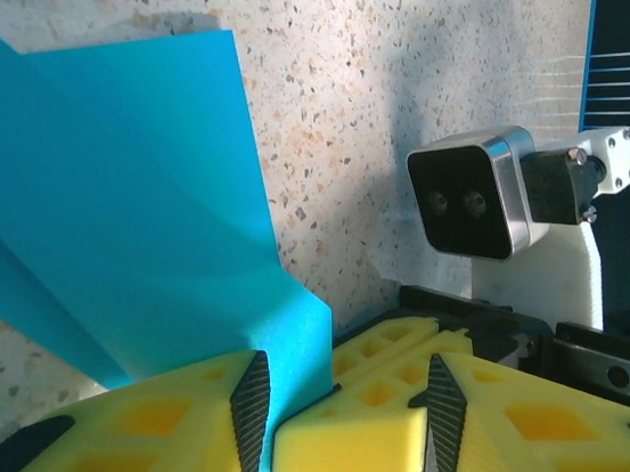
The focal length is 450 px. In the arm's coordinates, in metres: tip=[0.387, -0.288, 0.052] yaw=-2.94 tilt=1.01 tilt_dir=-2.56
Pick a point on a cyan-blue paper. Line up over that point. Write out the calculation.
Cyan-blue paper: at (121, 187)
Going straight down, the gripper lands at: (271, 344)
Error right in the picture ≈ -0.026 m
Error up in the picture ≈ 0.039 m
Picture right, in the arm's axes = (cos(yaw), sin(yaw)) = (cos(-2.94), sin(-2.94)) = (-0.980, -0.200)
Picture up, in the arm's axes = (-sin(yaw), cos(yaw)) = (0.200, -0.980)
Move = error right · picture right + error up · picture up = -0.026 · (-0.980, -0.200) + 0.039 · (0.200, -0.980) = (0.033, -0.033) m
Goal = tip + move = (0.387, -0.288) + (0.033, -0.033) = (0.420, -0.321) m
Length of the move = √(0.033² + (-0.033)²) = 0.047 m
Lined up to begin with (within 0.02 m)? 0.047 ≥ 0.02, so no
